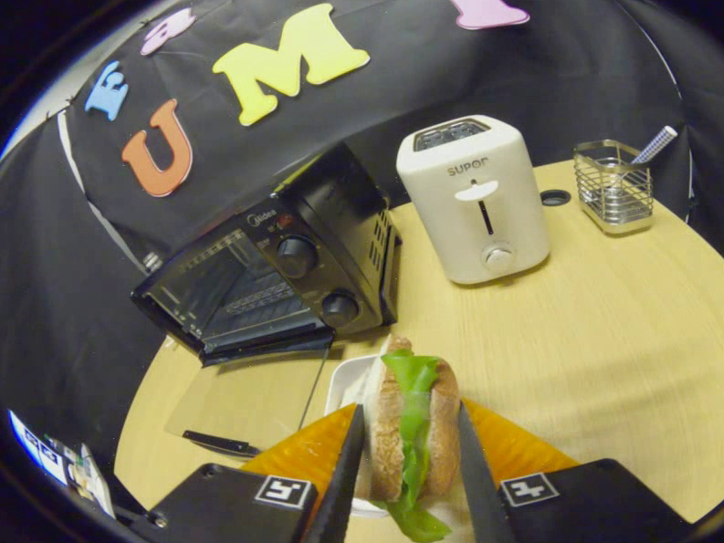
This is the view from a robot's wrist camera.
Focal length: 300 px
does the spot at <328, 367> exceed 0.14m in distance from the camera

Yes

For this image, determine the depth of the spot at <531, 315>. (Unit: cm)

24.3cm

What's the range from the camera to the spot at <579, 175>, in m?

0.288m

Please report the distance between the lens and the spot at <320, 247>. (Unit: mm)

244mm

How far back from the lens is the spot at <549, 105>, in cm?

42.4cm

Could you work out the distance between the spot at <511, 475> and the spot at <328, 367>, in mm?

286mm

